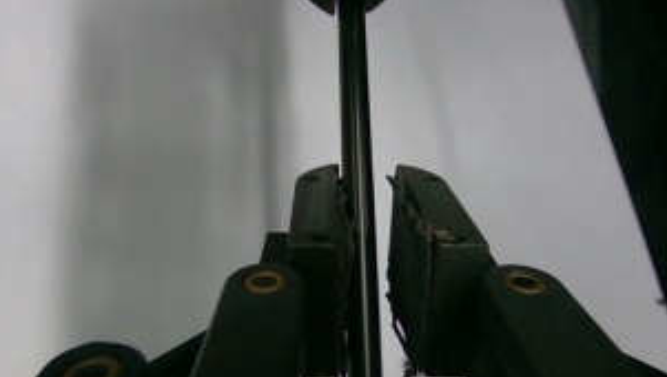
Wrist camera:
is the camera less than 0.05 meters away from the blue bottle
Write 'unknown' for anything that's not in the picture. unknown
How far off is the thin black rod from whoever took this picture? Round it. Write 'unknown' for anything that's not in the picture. approx. 0.09 meters
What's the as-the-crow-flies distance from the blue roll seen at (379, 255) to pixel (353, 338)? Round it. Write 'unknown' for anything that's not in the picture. unknown
